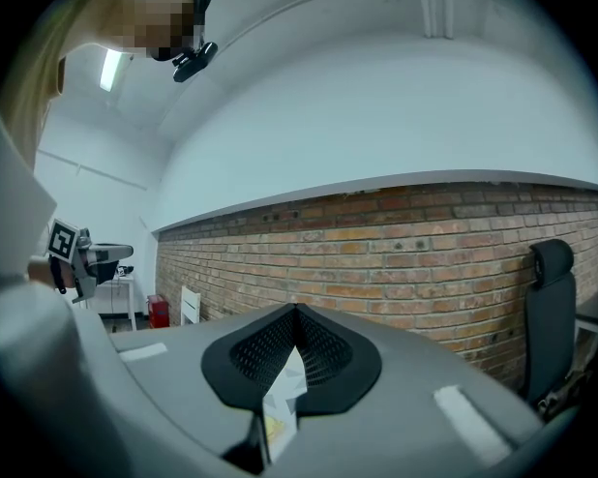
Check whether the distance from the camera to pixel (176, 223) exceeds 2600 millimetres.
no

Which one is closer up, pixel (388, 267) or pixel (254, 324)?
pixel (254, 324)

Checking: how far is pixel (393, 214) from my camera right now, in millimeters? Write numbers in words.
five hundred fourteen millimetres

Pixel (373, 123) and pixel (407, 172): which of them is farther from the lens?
pixel (373, 123)

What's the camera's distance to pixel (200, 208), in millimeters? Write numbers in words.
nine hundred six millimetres

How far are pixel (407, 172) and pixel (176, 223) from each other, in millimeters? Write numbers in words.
one thousand seven hundred seventeen millimetres

